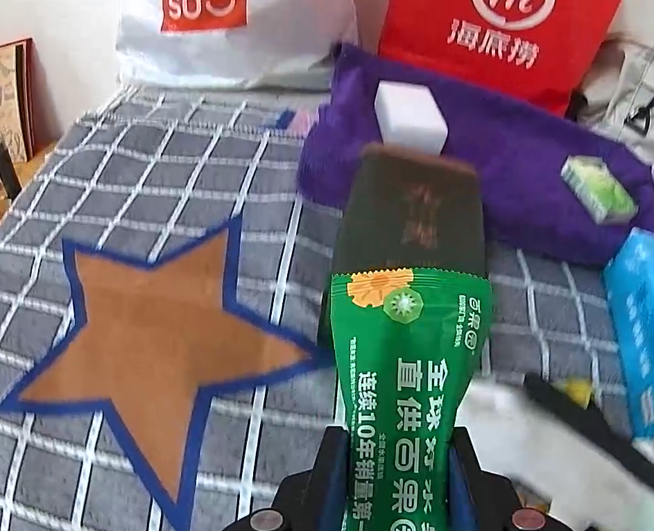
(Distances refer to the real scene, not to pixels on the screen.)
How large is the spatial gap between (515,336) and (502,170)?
18.3 centimetres

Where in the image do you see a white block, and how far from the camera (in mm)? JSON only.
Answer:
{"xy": [410, 117], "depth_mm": 346}

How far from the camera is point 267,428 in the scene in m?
0.198

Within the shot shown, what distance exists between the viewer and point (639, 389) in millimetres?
218

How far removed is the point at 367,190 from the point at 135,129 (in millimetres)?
238

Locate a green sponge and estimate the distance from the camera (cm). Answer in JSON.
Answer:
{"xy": [600, 186], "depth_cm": 34.4}

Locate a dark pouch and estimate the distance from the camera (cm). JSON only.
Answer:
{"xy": [415, 211], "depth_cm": 22.2}

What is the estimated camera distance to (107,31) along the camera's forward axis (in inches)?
19.87

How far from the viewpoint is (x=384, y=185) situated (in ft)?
0.771

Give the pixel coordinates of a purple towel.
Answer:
[513,197]

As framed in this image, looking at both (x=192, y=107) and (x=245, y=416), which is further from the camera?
(x=192, y=107)

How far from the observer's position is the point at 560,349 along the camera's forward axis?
249mm

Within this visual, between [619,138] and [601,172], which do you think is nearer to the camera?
[601,172]

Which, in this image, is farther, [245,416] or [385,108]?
[385,108]

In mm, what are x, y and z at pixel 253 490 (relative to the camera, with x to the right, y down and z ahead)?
(-37, 102, 176)

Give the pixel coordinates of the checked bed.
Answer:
(19, 473)

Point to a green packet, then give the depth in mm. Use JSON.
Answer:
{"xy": [405, 454], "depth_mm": 102}

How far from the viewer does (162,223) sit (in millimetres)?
279

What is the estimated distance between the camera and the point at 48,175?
11.72 inches

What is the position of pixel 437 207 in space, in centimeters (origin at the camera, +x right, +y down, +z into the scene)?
(5.9, -3.3, 22.7)

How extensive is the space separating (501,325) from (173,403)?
0.202 metres

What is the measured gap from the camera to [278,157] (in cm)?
33.5

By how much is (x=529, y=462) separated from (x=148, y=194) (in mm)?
297
